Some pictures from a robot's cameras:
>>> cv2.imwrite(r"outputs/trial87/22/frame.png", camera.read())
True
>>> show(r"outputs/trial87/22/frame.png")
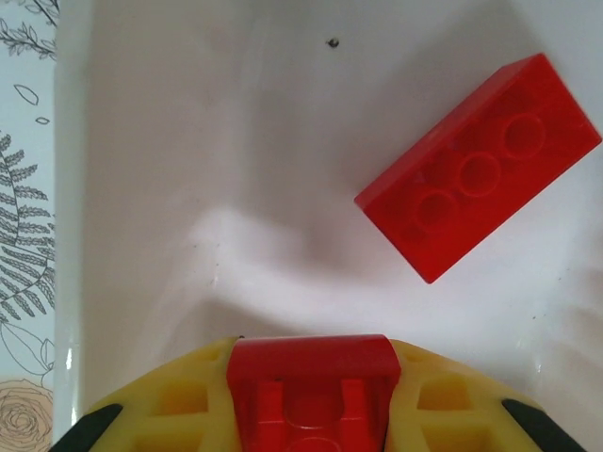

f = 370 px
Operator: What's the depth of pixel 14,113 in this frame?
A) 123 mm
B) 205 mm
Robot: A) 123 mm
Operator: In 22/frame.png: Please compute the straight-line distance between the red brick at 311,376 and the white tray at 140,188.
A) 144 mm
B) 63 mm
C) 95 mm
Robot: C) 95 mm
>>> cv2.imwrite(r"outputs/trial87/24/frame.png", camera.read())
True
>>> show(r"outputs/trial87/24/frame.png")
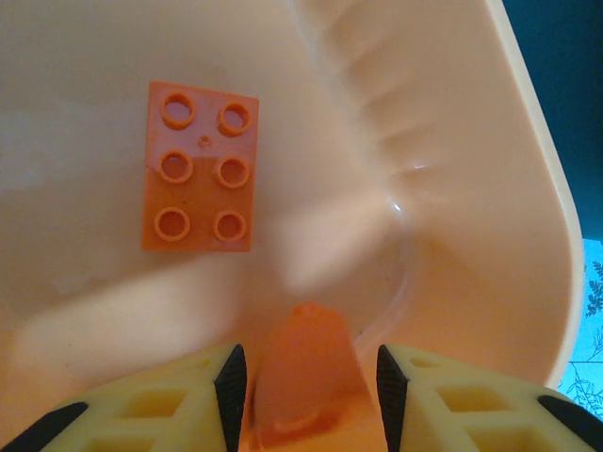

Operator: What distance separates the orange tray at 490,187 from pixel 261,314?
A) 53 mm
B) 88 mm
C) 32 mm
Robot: B) 88 mm
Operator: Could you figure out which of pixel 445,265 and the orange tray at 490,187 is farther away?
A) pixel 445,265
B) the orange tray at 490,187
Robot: A) pixel 445,265
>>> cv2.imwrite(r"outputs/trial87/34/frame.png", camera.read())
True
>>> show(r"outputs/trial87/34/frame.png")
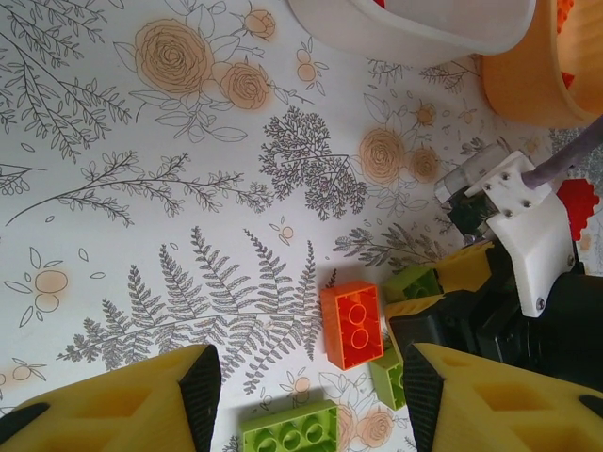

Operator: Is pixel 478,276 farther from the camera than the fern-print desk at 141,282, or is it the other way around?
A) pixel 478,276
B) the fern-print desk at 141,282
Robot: A) pixel 478,276
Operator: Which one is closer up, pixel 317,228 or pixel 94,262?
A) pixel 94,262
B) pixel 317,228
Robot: A) pixel 94,262
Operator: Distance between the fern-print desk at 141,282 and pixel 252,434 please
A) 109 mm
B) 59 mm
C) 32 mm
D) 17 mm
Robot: A) 109 mm
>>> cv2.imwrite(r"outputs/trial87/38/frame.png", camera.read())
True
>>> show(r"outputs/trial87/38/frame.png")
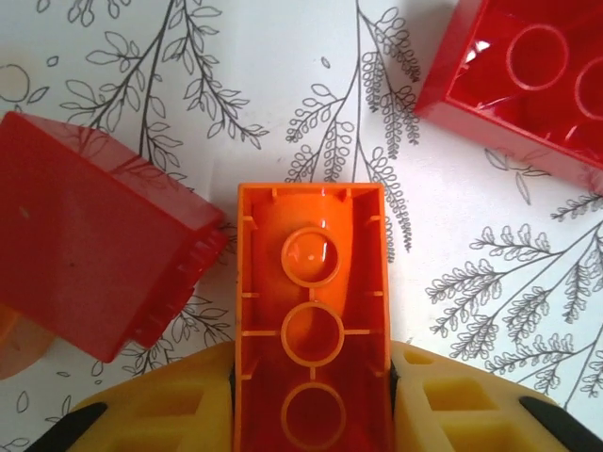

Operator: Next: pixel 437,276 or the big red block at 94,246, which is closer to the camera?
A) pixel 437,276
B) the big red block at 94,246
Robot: B) the big red block at 94,246
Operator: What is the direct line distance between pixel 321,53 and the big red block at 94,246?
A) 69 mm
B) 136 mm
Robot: A) 69 mm
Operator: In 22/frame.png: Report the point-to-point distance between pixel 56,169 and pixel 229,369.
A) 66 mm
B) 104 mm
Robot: B) 104 mm
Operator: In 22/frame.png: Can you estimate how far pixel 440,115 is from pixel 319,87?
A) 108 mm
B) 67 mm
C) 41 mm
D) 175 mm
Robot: C) 41 mm
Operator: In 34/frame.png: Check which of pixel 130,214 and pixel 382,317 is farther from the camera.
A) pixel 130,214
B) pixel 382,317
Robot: B) pixel 382,317
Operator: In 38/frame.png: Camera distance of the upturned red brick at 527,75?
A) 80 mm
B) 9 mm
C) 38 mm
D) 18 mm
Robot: A) 80 mm
